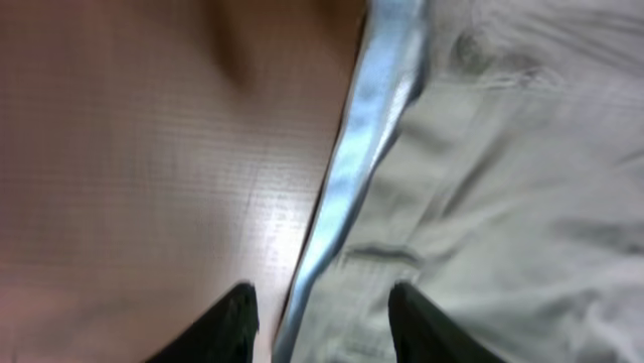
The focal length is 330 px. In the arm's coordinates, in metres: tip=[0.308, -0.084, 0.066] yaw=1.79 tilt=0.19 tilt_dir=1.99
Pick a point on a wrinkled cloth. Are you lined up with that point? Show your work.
Wrinkled cloth: pixel (499, 221)
Where the gripper would land: (293, 186)
Offset right in the image ≈ 0.124 m
Offset up in the image ≈ -0.032 m
Image right, in the arm's axes = (cos(yaw), sin(yaw)) = (cos(1.79), sin(1.79)) = (-0.217, 0.976)
Image up, in the arm's axes = (-sin(yaw), cos(yaw)) = (-0.976, -0.217)
Move = offset right × image right + offset up × image up = 0.124 × (-0.217, 0.976) + (-0.032) × (-0.976, -0.217) = (0.004, 0.128) m
Target = tip + move = (0.308, -0.084) + (0.004, 0.128) = (0.312, 0.044) m
Length of the move = √(0.004² + 0.128²) = 0.128 m
Lined up (within 0.02 m)? 0.128 ≥ 0.02, so no
